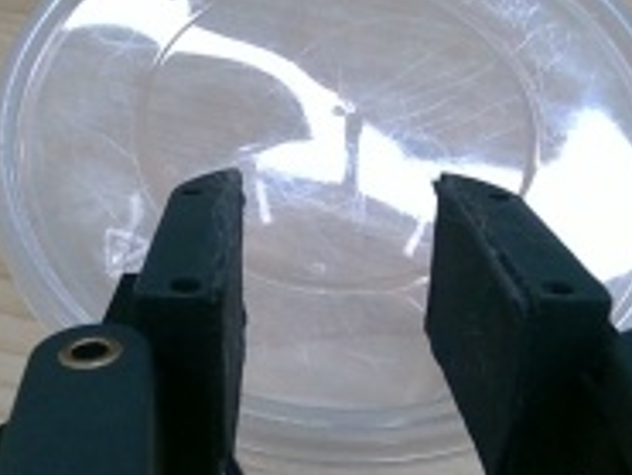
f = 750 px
<question>what is distance of the surface at [104, 377] to the camera
Use inches. Just the number.</question>
<answer>2.6</answer>
<question>In the actual world, the surface at [527, 401] is how far from the surface at [117, 394]? Use inches. Just the number.</question>
<answer>1.6</answer>
<question>depth from camera for the surface at [117, 394]
Use inches. Just the number.</question>
<answer>2.5</answer>
